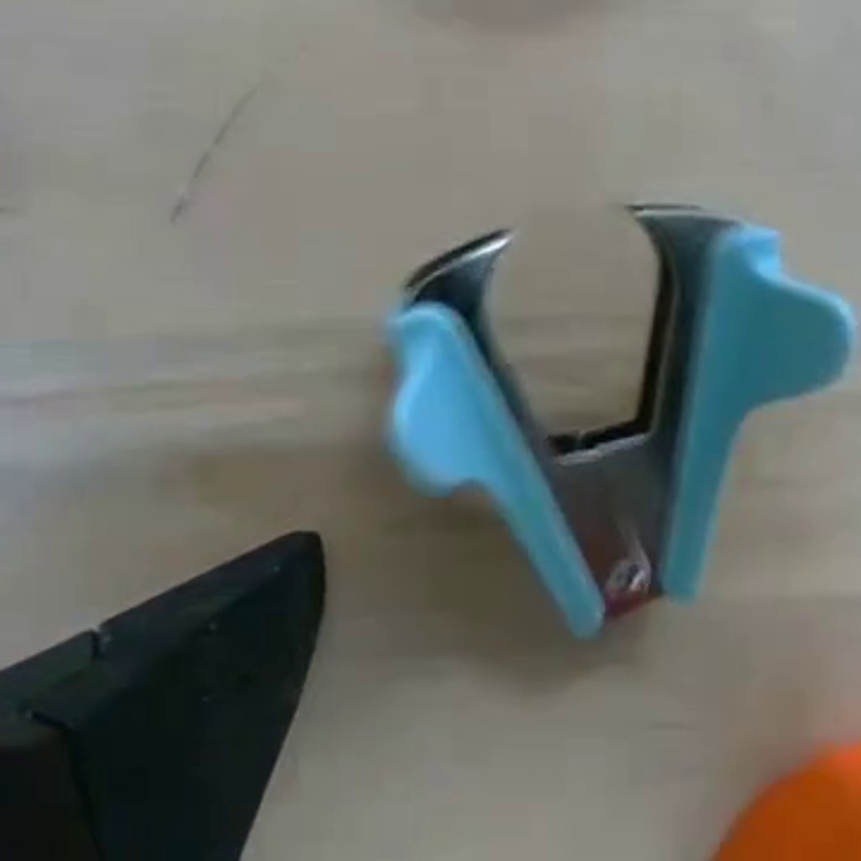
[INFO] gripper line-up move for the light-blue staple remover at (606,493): 1 millimeter left / 15 millimeters up
